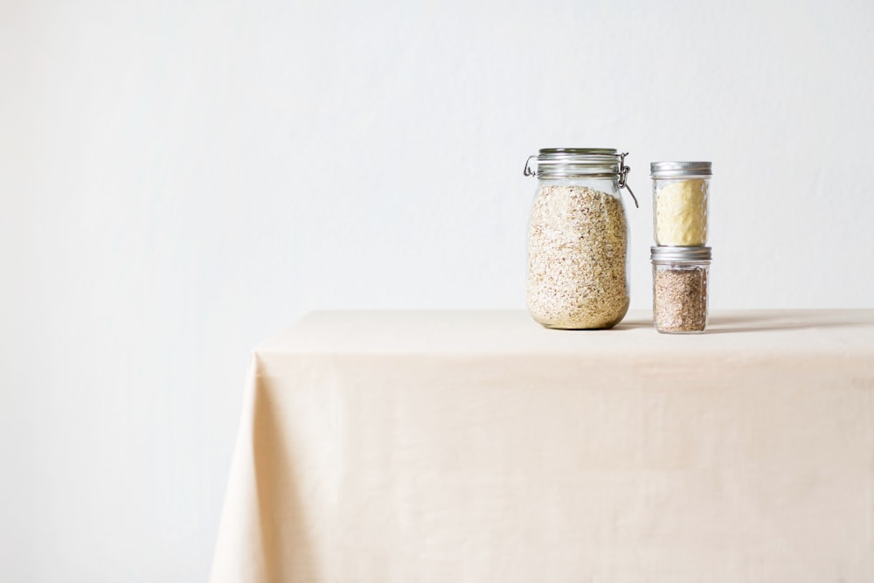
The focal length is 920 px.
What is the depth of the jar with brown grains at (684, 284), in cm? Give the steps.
Edge pixels: (681, 246), (681, 333)
True size ≈ 11.1 cm
Size in pixels = 333 - 246 = 87 px
Distance = focal length · true size / size in pixels = 920 · 11.1 / 87 = 117.4 cm
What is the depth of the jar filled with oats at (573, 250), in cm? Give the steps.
Edge pixels: (579, 148), (583, 330)
True size ≈ 23.8 cm
Size in pixels = √((583 - 579)² + (330 - 148)²) = 182 px
Distance = focal length · true size / size in pixels = 920 · 23.8 / 182 = 120.3 cm
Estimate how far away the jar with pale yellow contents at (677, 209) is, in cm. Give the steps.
Edge pixels: (681, 161), (681, 246)
True size ≈ 11.0 cm
Size in pixels = 246 - 161 = 85 px
Distance = focal length · true size / size in pixels = 920 · 11.0 / 85 = 119.1 cm
